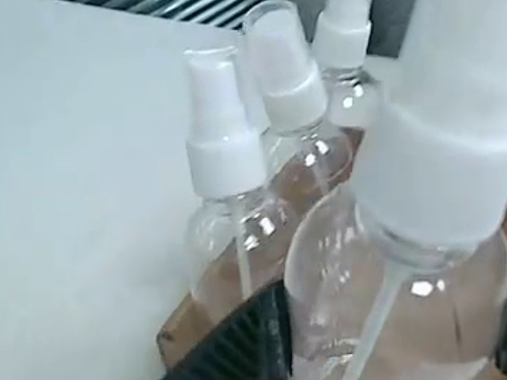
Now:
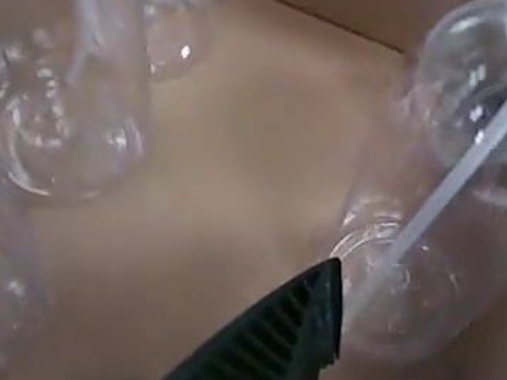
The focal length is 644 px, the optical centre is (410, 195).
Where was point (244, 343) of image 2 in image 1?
on the gripper
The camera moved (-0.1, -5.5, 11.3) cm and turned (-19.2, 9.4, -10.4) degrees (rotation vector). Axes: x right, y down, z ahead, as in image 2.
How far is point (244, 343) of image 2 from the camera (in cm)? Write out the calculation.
In image 1: it moves with the camera, so can't triangulate
Depth ≈ 10.4 cm
